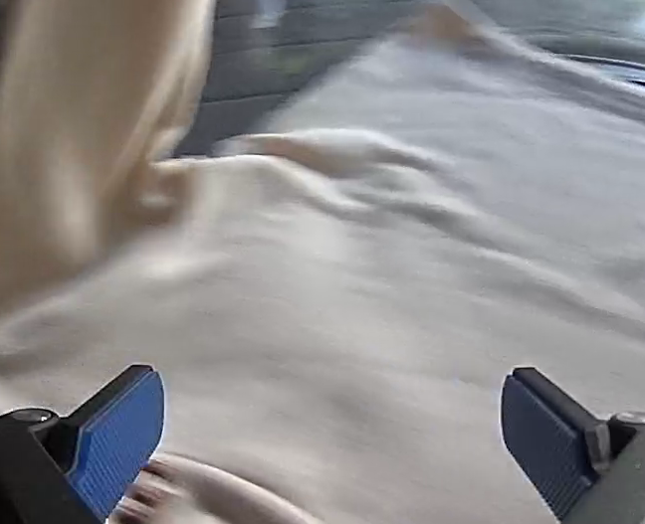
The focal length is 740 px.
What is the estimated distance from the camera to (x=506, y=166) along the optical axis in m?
0.309

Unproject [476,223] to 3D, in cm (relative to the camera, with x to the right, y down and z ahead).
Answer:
(5.9, -1.5, 28.1)

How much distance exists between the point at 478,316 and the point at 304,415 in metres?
0.073

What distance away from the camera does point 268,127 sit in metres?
0.333

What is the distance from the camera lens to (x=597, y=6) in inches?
17.40

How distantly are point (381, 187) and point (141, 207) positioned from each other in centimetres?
9.8

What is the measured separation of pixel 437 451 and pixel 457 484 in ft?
0.040

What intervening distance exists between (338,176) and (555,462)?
8.52 inches

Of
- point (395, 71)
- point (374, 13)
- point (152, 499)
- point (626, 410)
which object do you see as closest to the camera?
point (152, 499)

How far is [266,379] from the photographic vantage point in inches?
8.48

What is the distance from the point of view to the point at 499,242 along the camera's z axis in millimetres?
273

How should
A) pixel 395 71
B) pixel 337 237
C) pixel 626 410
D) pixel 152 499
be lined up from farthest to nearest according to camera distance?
1. pixel 395 71
2. pixel 337 237
3. pixel 626 410
4. pixel 152 499

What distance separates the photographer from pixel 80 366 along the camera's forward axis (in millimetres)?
218

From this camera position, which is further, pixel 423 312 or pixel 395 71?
pixel 395 71

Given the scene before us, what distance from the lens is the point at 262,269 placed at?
0.849 feet

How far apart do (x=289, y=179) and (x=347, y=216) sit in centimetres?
3.0

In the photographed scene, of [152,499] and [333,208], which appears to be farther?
[333,208]

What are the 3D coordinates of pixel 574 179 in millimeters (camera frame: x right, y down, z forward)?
(107, -34, 300)

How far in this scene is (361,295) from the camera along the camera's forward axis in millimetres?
252

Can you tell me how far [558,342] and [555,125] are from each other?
0.457 feet

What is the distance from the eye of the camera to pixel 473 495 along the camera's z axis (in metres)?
0.181

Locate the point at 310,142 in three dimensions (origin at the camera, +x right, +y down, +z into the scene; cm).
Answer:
(-0.5, -5.2, 31.8)

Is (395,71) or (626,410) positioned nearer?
(626,410)
